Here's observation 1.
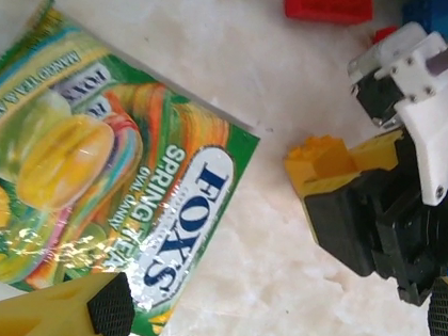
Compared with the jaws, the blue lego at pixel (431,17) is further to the right in the image.
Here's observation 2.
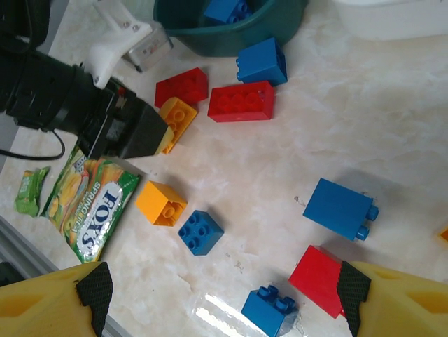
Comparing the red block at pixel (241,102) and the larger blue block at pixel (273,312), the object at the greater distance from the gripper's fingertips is the red block.
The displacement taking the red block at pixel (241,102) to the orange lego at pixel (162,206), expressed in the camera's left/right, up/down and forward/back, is 3 inches left, 4 inches down and 0 inches forward.
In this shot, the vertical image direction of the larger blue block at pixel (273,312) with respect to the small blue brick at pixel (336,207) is down.
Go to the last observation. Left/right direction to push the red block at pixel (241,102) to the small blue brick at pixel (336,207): right.
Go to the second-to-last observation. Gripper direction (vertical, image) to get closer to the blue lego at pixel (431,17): up.
